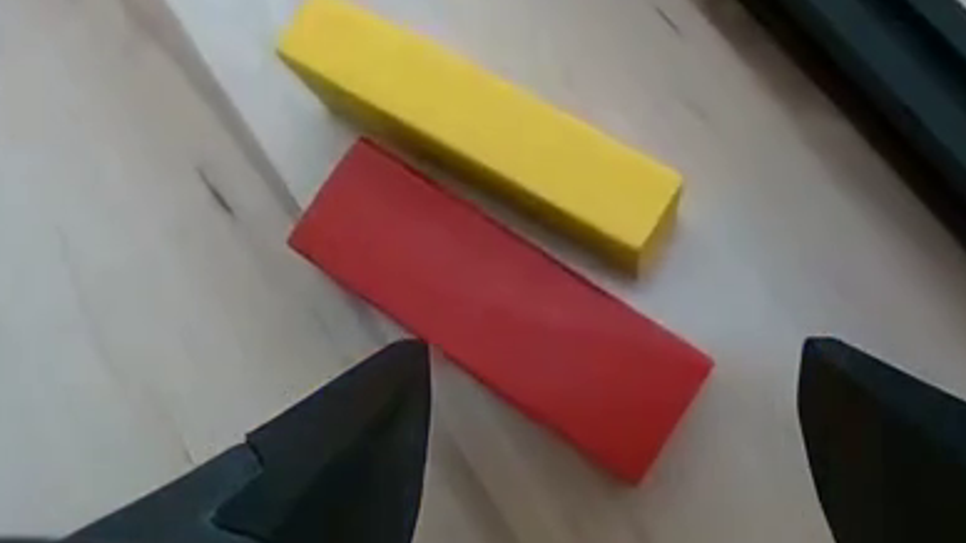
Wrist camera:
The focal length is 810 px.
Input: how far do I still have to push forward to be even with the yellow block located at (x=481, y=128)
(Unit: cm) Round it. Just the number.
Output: 4
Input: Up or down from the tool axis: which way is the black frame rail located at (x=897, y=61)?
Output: up
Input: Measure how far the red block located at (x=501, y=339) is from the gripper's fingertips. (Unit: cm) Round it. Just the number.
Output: 3
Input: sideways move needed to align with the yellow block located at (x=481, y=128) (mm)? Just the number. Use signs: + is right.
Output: -19
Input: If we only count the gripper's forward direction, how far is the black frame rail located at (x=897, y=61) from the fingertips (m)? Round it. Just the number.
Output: 0.05
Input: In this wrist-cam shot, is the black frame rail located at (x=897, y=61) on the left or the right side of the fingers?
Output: right
